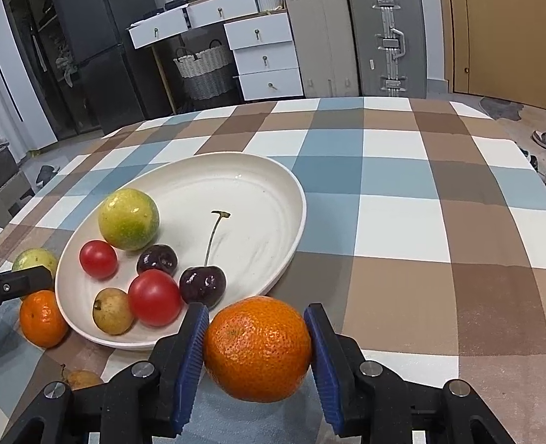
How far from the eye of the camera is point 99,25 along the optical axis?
145.3cm

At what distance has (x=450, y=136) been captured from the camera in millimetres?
286

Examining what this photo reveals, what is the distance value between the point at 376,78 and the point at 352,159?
4.296 ft

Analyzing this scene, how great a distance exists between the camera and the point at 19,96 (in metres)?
2.093

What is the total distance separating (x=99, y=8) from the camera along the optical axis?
1.358 meters

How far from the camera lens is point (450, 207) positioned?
205mm

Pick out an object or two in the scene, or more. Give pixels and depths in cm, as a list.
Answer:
- orange (257, 349): 9.0 cm

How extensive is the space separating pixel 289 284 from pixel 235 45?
5.234 ft

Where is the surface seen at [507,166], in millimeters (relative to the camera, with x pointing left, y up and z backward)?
(-233, 59, -231)

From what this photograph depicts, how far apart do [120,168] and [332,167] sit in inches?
11.39

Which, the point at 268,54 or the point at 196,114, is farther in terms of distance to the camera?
the point at 268,54

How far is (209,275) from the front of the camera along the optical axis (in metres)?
0.164

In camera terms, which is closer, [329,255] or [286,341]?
[286,341]

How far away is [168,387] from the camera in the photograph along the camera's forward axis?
6.8 centimetres

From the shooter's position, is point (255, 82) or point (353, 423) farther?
point (255, 82)

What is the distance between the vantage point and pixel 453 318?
0.457 feet

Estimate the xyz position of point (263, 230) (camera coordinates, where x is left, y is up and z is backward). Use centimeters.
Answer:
(0.6, -0.6, -21.6)

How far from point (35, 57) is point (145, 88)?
136.3 centimetres
